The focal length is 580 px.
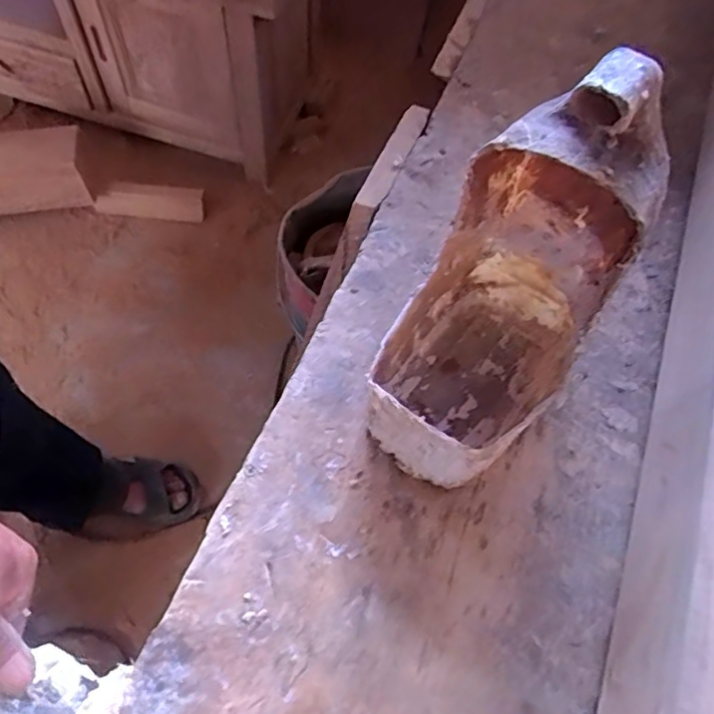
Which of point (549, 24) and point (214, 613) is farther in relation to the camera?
point (549, 24)

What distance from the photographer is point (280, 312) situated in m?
1.221

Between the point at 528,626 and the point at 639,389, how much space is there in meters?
0.191

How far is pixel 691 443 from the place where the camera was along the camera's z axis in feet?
1.067

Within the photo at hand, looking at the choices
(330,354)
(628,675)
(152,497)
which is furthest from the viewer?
(152,497)

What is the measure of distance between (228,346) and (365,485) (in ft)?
2.858

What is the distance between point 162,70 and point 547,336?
1.199m

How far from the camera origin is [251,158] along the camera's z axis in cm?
144.5

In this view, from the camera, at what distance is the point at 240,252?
135.2 centimetres

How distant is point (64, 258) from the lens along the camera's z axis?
1.293m

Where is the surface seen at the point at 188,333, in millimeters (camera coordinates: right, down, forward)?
(-354, -49, 1213)

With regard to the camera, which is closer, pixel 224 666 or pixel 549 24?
pixel 224 666

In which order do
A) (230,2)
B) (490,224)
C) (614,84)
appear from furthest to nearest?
(230,2) > (490,224) > (614,84)

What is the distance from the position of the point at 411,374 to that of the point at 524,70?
0.478 m

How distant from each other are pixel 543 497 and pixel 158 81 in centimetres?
130.5

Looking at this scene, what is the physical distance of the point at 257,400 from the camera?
1.149m

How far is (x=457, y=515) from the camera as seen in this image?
1.197 ft

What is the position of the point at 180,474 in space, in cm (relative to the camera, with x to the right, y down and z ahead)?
(-31.4, 20.9, 102.7)

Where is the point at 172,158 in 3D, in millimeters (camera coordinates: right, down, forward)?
(-472, -508, 1471)

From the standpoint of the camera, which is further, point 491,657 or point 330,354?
point 330,354

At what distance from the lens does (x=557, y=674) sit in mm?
327

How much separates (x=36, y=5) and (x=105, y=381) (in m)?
0.803

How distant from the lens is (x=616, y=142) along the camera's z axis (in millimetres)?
265
